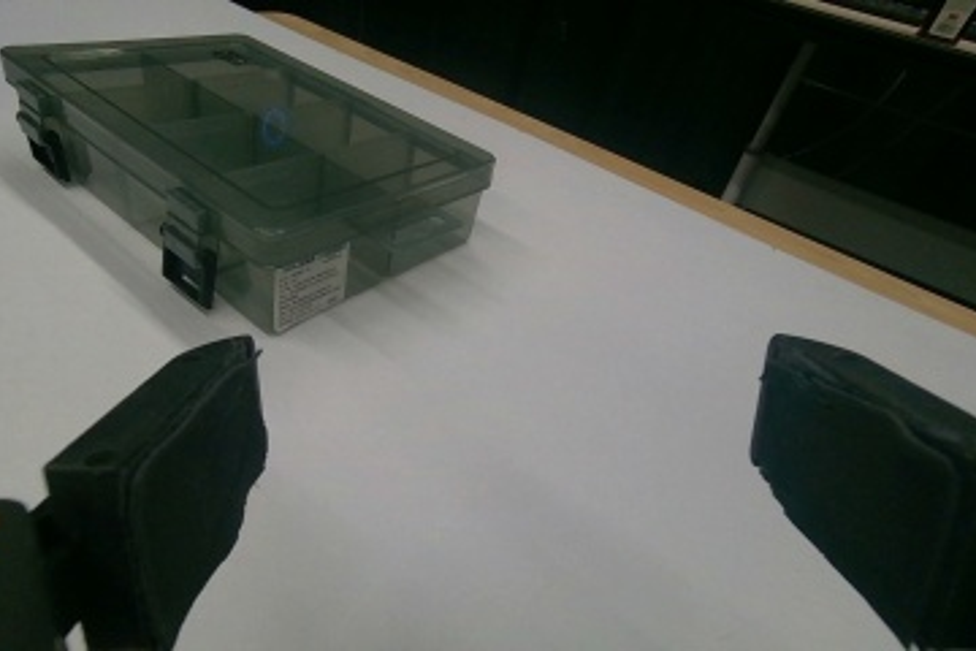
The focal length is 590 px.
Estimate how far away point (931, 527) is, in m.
0.063
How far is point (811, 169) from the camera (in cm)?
156.7
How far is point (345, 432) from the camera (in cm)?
19.9
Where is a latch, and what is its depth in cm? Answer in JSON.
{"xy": [185, 231], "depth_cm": 21.5}
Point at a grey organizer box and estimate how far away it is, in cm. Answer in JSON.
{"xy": [342, 196], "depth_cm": 22.3}
